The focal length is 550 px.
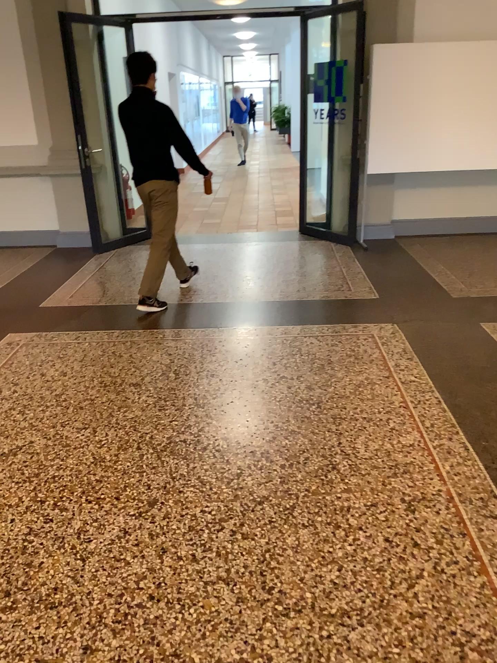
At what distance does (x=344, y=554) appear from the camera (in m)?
1.91

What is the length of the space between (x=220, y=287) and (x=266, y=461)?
244 centimetres

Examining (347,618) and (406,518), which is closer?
(347,618)

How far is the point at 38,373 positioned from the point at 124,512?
1483 millimetres

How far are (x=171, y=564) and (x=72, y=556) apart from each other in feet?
1.18

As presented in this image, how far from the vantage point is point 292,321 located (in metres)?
3.95

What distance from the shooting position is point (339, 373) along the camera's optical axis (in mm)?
3186

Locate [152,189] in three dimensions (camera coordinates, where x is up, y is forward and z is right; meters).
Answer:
(1.00, 4.05, -0.70)

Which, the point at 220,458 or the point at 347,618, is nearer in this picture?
the point at 347,618

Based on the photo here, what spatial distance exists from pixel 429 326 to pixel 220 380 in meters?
1.59

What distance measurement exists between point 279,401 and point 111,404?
90cm

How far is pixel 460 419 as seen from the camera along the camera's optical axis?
2.67 meters

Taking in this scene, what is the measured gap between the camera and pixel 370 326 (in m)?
3.82

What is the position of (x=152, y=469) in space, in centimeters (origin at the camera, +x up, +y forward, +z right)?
(-63, 241, -42)

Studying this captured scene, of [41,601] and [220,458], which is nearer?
[41,601]

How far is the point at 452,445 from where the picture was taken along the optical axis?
247cm

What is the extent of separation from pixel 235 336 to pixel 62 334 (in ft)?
4.09

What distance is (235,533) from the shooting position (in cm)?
203

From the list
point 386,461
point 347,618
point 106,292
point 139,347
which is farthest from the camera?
point 106,292

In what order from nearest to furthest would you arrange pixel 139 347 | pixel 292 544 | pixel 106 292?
pixel 292 544
pixel 139 347
pixel 106 292

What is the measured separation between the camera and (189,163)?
13.3 ft

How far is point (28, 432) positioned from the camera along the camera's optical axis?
2.71m

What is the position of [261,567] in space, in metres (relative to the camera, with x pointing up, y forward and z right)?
(-0.83, 1.87, 0.05)
